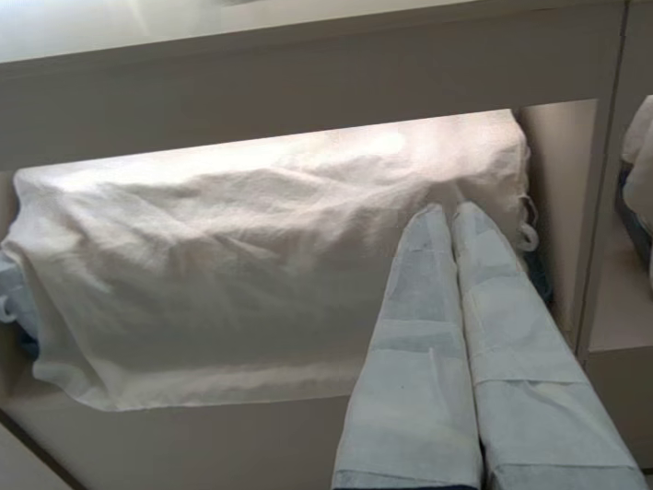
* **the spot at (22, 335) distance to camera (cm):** 96.7
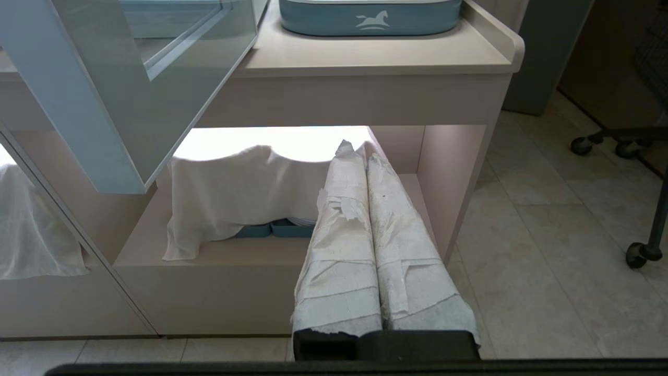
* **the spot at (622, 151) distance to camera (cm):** 176.8
